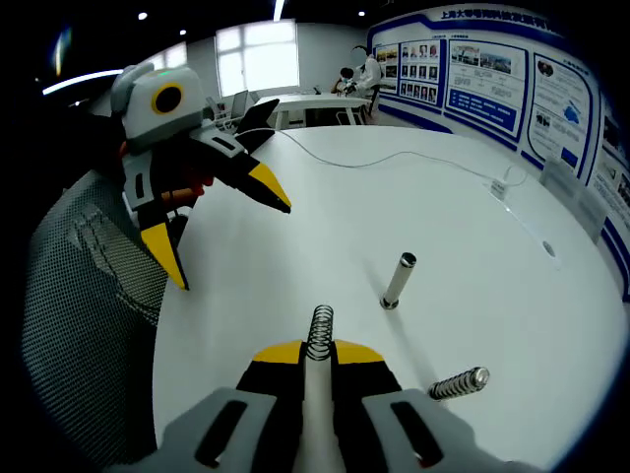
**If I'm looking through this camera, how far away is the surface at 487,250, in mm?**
210 millimetres, roughly.

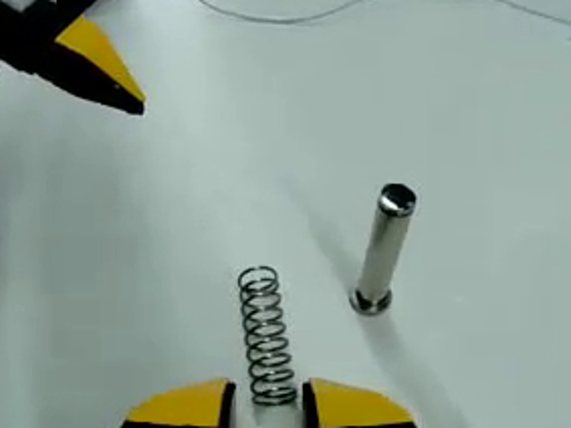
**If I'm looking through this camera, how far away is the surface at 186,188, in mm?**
212 millimetres, roughly.

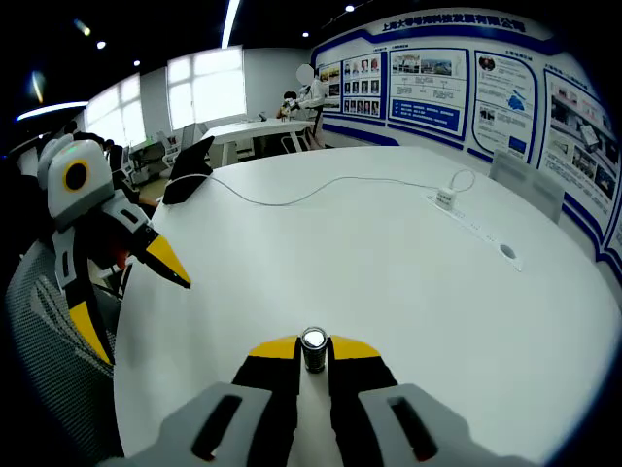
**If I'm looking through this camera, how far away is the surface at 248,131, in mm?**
1748 millimetres, roughly.

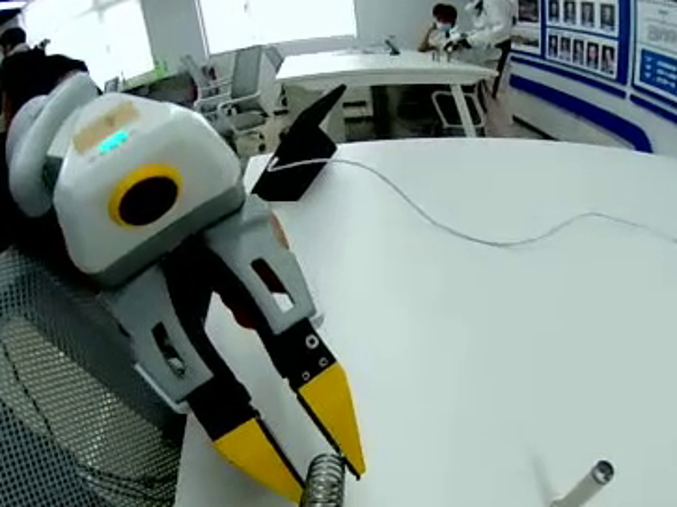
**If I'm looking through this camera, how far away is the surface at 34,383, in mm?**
168 millimetres, roughly.

